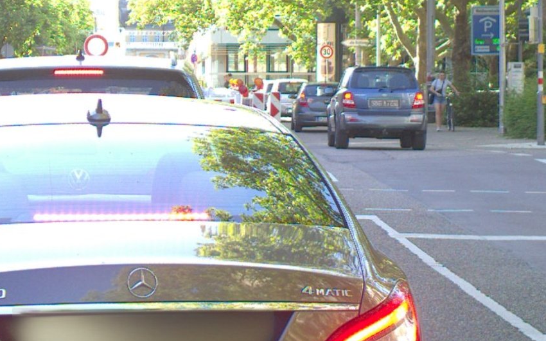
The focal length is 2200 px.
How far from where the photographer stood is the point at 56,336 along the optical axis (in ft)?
18.7

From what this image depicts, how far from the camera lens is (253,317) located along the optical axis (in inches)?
226

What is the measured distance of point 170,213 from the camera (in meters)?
7.38

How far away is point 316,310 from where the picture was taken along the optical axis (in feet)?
19.1
